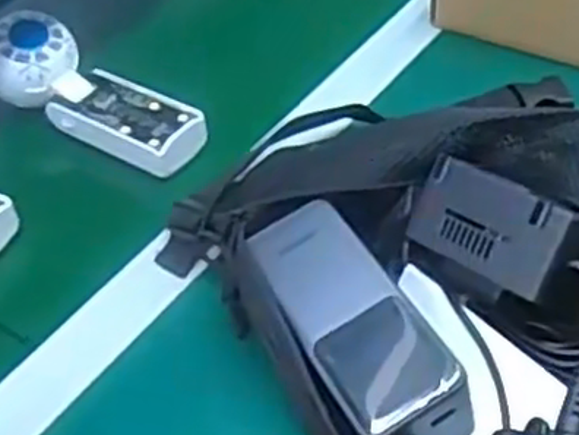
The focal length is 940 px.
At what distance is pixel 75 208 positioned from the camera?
1.958ft

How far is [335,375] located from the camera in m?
0.427

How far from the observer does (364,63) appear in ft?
2.099

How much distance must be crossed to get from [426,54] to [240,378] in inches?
10.98

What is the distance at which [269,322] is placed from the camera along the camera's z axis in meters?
0.446

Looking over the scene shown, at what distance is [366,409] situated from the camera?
0.418 m

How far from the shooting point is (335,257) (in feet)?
1.509

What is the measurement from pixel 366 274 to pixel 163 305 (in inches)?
4.85

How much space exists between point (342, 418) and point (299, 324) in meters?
0.048

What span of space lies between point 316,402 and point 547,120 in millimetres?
192

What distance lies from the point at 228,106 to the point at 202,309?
2.348 ft

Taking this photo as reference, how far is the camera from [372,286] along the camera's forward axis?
0.449 meters

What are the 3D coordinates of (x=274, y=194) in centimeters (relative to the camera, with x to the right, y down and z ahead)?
(-0.8, -1.3, 51.7)

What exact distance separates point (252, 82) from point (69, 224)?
650mm

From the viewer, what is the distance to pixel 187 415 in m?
0.468

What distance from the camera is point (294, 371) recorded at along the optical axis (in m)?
0.433

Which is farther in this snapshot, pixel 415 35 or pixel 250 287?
pixel 415 35

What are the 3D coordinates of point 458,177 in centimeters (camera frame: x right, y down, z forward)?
(8.2, -1.9, 45.2)

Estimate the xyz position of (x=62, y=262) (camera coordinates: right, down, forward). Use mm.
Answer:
(-140, 27, 583)

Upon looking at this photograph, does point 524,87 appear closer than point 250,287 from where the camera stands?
No
